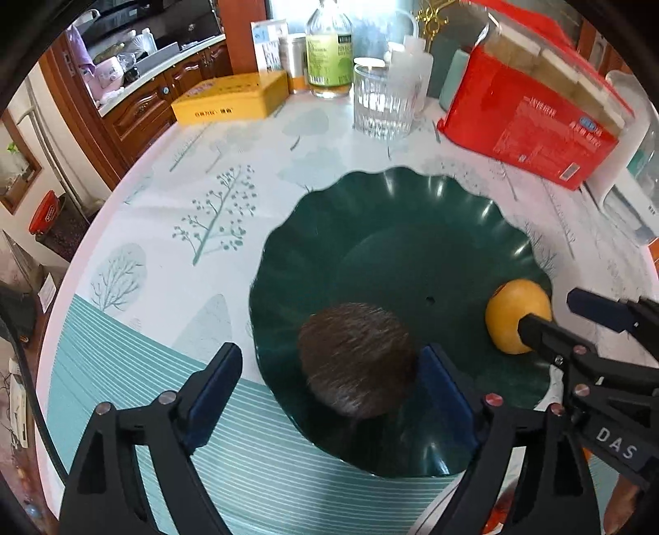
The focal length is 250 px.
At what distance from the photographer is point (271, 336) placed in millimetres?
150

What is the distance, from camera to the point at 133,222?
0.228 metres

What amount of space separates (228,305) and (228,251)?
49 millimetres

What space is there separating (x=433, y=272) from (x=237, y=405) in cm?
17.4

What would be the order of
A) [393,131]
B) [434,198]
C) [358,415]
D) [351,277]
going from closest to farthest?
1. [358,415]
2. [351,277]
3. [434,198]
4. [393,131]

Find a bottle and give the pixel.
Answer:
(330, 50)

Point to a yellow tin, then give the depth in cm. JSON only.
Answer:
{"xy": [231, 97], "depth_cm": 27.6}

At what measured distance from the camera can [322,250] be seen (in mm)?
190

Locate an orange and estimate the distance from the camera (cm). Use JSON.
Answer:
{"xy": [515, 313], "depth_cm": 12.9}

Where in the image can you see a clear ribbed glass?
(383, 99)

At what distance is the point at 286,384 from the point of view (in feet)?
0.439

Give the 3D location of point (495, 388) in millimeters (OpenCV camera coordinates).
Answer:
(121, 79, 142)

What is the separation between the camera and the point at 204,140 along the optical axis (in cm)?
28.9

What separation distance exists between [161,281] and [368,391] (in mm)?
195

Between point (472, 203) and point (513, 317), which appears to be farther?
point (472, 203)

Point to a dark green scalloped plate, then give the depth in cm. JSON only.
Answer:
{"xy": [391, 231], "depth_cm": 20.1}

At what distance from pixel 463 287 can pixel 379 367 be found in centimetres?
11.3

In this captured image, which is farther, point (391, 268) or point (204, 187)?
point (204, 187)

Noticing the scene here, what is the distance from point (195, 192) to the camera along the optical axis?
0.785 ft

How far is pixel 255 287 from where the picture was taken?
161mm

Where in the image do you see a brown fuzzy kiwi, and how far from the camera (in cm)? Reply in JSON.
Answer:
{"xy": [358, 362], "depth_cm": 11.0}

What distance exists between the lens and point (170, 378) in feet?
0.511

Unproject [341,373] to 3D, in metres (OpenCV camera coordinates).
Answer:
(0.006, 0.043, 0.109)
